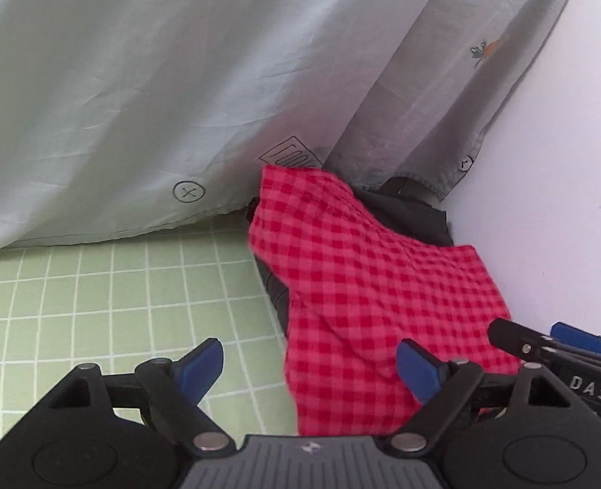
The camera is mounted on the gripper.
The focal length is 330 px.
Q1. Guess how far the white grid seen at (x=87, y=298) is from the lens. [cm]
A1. Approximately 27.1 cm.

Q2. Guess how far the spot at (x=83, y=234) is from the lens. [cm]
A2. Approximately 30.0 cm.

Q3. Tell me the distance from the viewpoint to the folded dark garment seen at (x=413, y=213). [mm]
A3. Approximately 352 mm.

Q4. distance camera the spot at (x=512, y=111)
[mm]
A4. Approximately 300 mm.

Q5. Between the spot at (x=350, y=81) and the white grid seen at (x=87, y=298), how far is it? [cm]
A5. Approximately 30.8 cm.

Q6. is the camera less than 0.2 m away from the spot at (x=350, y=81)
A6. No.

